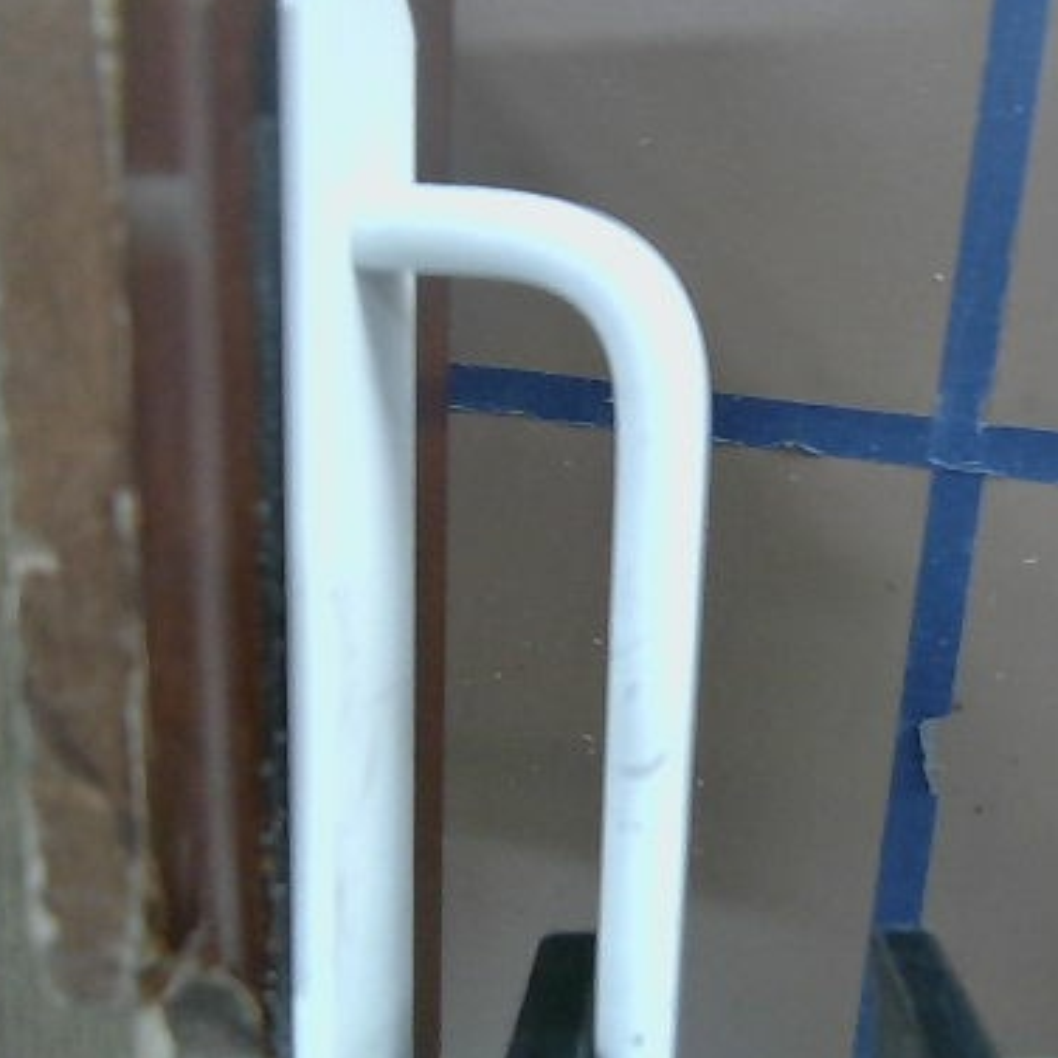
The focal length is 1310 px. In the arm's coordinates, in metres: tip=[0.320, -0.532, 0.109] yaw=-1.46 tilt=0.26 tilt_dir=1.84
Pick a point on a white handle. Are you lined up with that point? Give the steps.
White handle: at (364, 226)
Where the gripper would land: (739, 1004)
Gap right in the image ≈ -0.028 m
Gap up in the image ≈ 0.093 m
Image right, in the arm's axes = (cos(yaw), sin(yaw)) = (cos(-1.46), sin(-1.46)) = (0.111, -0.994)
Image up, in the arm's axes = (-sin(yaw), cos(yaw)) = (0.994, 0.111)
Move = gap right * image right + gap up * image up = -0.028 * (0.111, -0.994) + 0.093 * (0.994, 0.111) = (0.089, 0.038) m
Goal = tip + move = (0.320, -0.532) + (0.089, 0.038) = (0.409, -0.494) m
Distance to move = sqrt(0.089^2 + 0.038^2) = 0.097 m
Lined up (within 0.02 m)? 0.097 >= 0.02, so no
